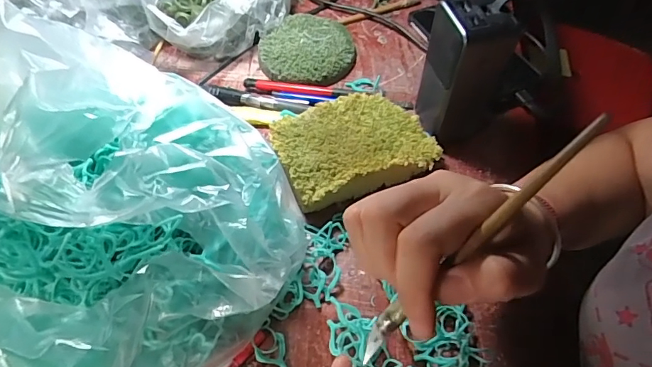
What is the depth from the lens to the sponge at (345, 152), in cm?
40.0
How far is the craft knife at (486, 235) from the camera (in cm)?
20.0
